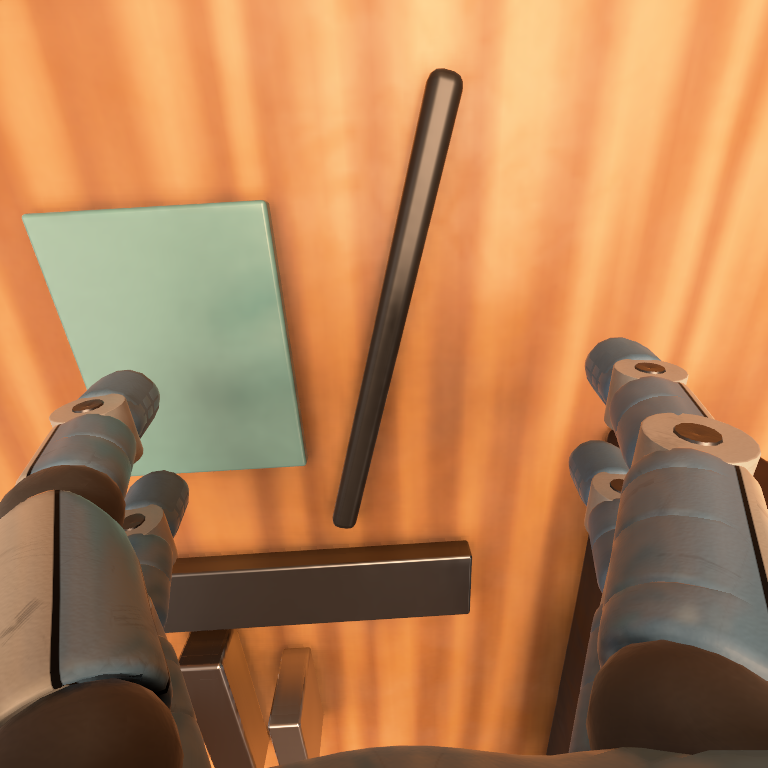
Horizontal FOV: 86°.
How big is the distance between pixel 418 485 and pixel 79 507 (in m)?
0.186

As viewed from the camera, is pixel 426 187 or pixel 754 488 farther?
pixel 426 187

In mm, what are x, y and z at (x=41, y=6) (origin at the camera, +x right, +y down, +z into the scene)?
(-122, -134, 145)

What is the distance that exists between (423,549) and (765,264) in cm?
22.4

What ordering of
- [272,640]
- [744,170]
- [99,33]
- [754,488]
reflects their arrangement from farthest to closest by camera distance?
[272,640] → [744,170] → [99,33] → [754,488]

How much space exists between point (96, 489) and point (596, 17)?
8.51 inches

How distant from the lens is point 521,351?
202 mm

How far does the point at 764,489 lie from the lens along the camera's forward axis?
168mm

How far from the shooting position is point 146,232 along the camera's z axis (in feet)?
0.552

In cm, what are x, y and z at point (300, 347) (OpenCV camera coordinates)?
(-4.1, -1.8, 19.8)

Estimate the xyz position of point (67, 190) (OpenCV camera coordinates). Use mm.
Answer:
(-131, -80, 169)

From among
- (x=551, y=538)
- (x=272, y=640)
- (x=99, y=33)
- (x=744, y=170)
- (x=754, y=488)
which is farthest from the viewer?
(x=272, y=640)

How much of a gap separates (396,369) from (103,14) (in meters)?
0.175

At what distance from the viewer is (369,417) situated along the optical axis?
20.1cm

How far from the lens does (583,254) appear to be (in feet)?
0.605

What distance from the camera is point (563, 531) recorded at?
25.0 cm

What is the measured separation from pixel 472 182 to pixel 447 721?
15.31 inches

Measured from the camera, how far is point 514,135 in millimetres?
165

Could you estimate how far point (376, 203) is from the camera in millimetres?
174

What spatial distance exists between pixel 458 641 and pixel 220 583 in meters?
0.170

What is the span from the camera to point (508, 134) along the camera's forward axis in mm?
165

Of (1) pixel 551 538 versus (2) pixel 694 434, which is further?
(1) pixel 551 538
